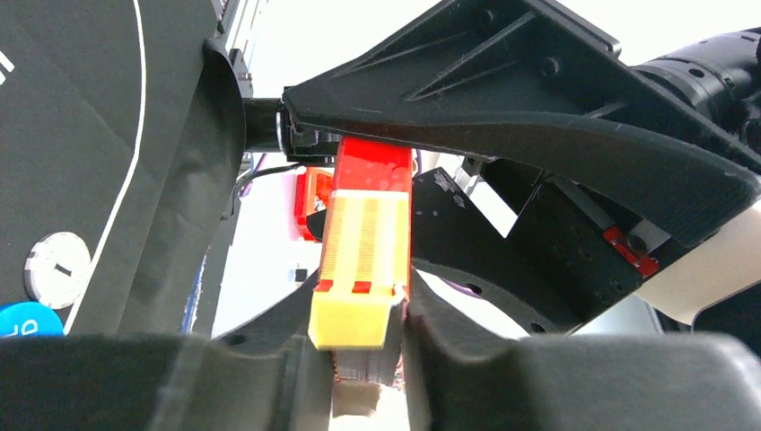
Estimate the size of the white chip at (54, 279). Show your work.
True size ≈ 3.8 cm
Opposite edges: (49, 307), (63, 233)
Size in pixels = sqrt((63 - 49)^2 + (307 - 233)^2) = 75 px
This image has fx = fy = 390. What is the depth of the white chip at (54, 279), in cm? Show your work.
Distance = focal length * true size / size in pixels = 390 * 3.8 / 75 = 19.8 cm
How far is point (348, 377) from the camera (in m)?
0.109
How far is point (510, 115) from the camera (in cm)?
10.6
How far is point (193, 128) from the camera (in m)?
0.360
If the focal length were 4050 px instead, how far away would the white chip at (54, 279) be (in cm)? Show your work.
Distance = focal length * true size / size in pixels = 4050 * 3.8 / 75 = 205.2 cm
